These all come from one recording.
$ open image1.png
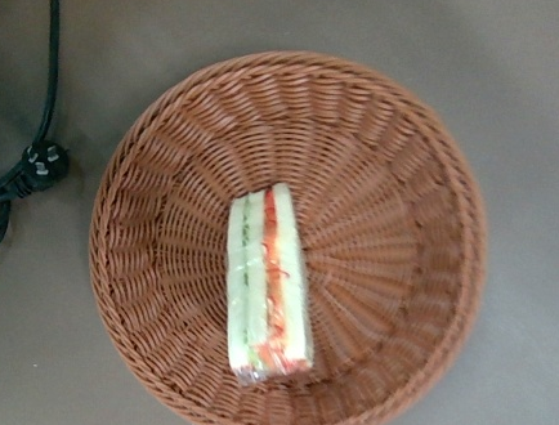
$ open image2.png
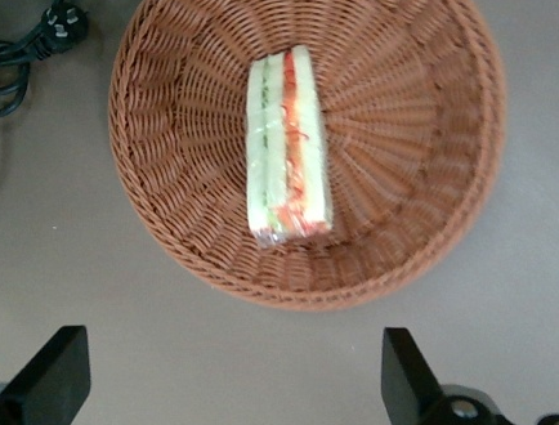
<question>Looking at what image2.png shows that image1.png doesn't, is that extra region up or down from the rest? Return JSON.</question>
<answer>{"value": "down"}</answer>
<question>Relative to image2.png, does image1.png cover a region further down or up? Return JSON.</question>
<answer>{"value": "up"}</answer>
